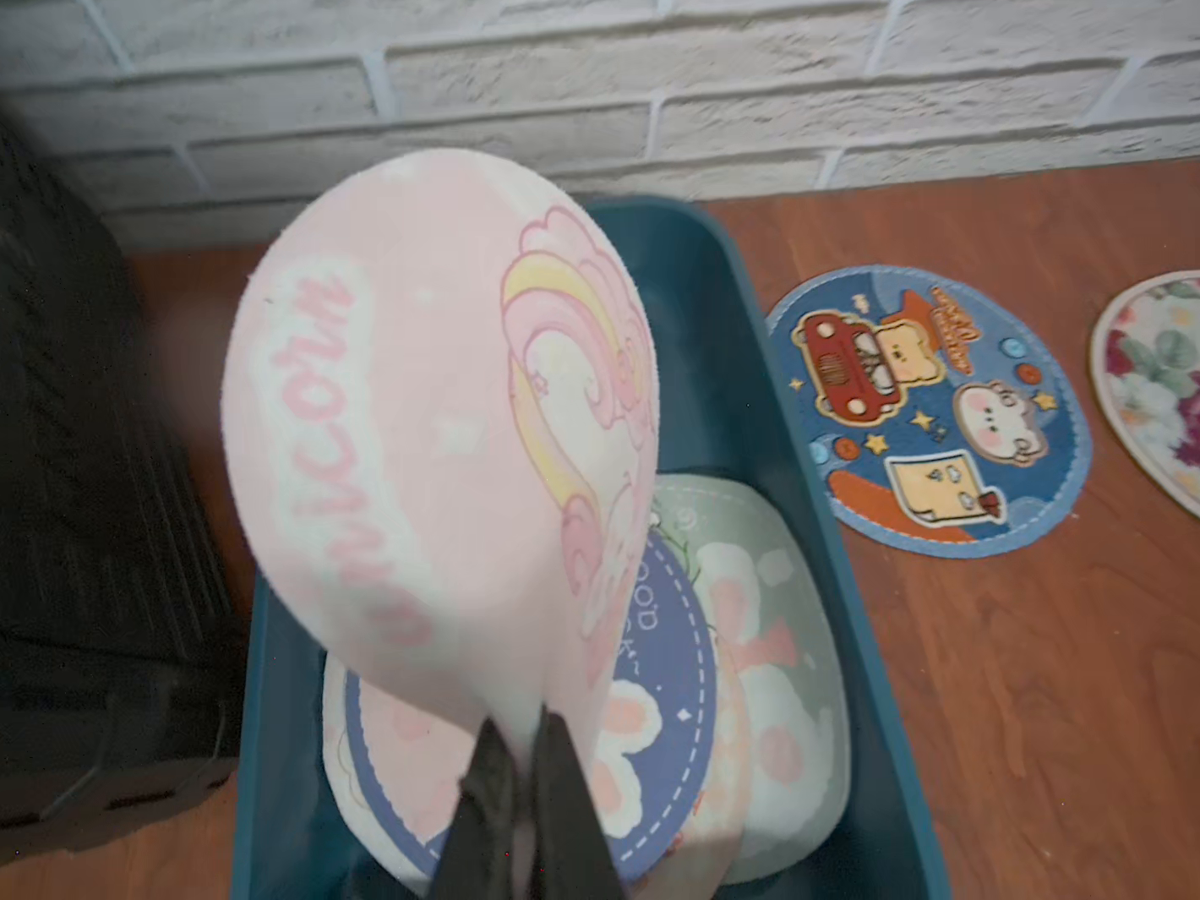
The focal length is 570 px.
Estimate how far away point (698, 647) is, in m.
0.277
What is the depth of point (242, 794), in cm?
21.4
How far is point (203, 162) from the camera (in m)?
0.394
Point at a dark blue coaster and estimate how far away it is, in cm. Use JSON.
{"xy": [947, 437], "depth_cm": 33.0}
